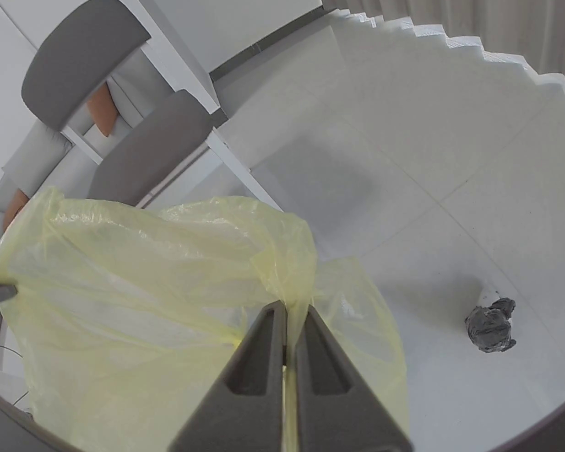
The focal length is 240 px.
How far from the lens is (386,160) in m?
0.685

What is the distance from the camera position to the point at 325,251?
658 millimetres

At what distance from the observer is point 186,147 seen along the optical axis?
0.373 m

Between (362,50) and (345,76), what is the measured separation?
0.860 feet

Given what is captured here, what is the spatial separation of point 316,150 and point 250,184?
1.373 ft

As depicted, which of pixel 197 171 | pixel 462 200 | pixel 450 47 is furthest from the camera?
pixel 450 47

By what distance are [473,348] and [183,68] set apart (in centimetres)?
147.9

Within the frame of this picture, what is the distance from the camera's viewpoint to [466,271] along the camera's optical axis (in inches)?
18.36

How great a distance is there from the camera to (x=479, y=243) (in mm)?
473

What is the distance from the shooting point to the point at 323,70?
1.075 meters

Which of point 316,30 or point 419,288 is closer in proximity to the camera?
point 419,288

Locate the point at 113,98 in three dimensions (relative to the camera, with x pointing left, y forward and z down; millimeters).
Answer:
(845, 902, -593)

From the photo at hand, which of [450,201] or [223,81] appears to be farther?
[223,81]

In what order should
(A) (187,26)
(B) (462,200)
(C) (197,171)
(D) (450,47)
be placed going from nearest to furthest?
1. (C) (197,171)
2. (B) (462,200)
3. (D) (450,47)
4. (A) (187,26)

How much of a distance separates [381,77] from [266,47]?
1213mm

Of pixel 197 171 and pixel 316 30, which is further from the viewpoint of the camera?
pixel 316 30

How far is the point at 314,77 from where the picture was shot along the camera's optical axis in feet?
3.514

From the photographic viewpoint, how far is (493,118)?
55.0cm

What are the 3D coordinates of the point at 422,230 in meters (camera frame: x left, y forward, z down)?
(-0.357, 0.554, 0.022)

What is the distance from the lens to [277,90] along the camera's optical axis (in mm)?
1164

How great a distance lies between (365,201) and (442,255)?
10.25 inches

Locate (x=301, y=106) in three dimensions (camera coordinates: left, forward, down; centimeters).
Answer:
(-8.7, 100.3, -55.1)

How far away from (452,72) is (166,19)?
5.896 ft
